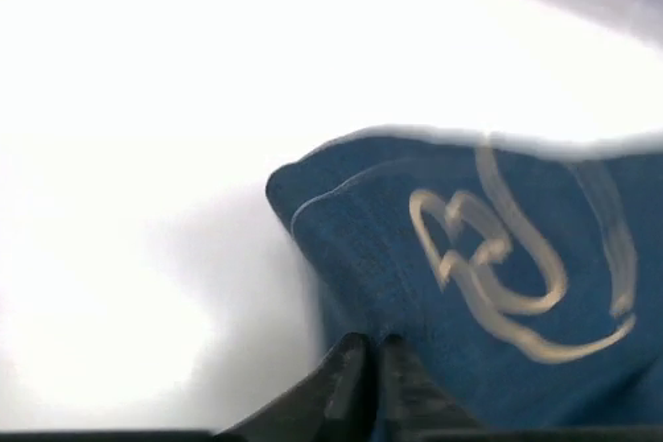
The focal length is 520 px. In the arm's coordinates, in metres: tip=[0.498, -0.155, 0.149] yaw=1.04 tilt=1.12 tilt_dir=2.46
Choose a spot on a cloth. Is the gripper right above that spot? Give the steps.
Cloth: at (564, 290)
Spot straight below the gripper: (309, 371)
Gap right in the image ≈ 0.137 m
Gap up in the image ≈ 0.043 m
Image right, in the arm's axes = (cos(yaw), sin(yaw)) = (cos(1.04), sin(1.04)) = (0.506, 0.862)
Image up, in the arm's axes = (-sin(yaw), cos(yaw)) = (-0.862, 0.506)
Move = gap right · image right + gap up · image up = 0.137 · (0.506, 0.862) + 0.043 · (-0.862, 0.506) = (0.032, 0.140) m
Goal = tip + move = (0.498, -0.155) + (0.032, 0.140) = (0.530, -0.015) m
Length of the move = √(0.032² + 0.140²) = 0.144 m
Lined up (within 0.02 m)? 0.144 ≥ 0.02, so no
